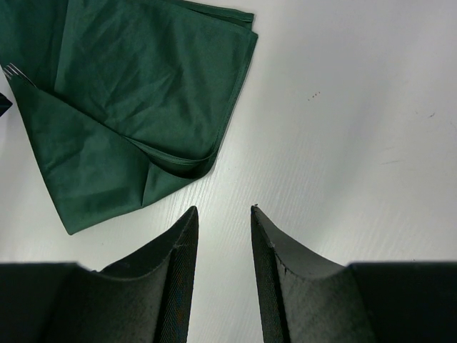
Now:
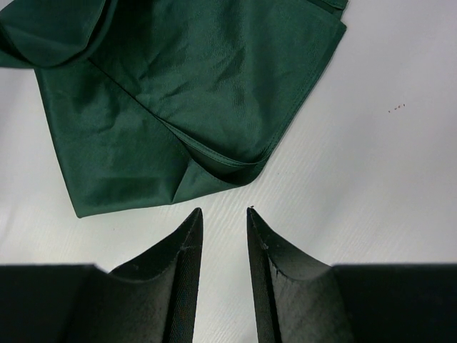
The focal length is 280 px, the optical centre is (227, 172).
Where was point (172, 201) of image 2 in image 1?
[142, 204]
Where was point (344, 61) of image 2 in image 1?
[261, 62]
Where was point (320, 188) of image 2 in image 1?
[264, 172]
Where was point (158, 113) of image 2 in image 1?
[123, 132]
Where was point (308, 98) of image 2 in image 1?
[239, 97]
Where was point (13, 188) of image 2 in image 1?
[12, 219]
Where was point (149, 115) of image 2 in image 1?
[115, 134]
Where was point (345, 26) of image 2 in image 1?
[257, 34]
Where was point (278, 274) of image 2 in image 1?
on the gripper
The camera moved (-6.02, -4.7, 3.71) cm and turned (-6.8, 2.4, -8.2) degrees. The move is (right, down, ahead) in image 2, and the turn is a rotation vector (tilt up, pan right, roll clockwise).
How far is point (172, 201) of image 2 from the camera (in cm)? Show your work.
In image 1: (142, 204)
Lens distortion: small
Without the rotation = (142, 204) rotated by (6.8, -2.4, 8.2) degrees = (128, 158)
Disparity in x = 128 − 172 = -44 px
Pixels from centre = 128 − 227 = -99 px
Depth = (focal length × move right − pixels from centre × move ahead) ÷ disparity = (280 × (-6.02) − (-99) × 3.71) ÷ (-44) = (-1685.6 − (-367.29)) ÷ (-44) = -1318.31 ÷ (-44) = 30.0 cm
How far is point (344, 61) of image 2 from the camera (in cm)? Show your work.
In image 1: (261, 62)
Lens distortion: small
Without the rotation = (261, 62) rotated by (6.8, -2.4, 8.2) degrees = (269, 28)
Disparity in x = 269 − 344 = -75 px
Pixels from centre = 269 − 227 = 42 px
Depth = (focal length × move right − pixels from centre × move ahead) ÷ disparity = (280 × (-6.02) − 42 × 3.71) ÷ (-75) = (-1685.6 − 155.82) ÷ (-75) = -1841.42 ÷ (-75) = 24.6 cm
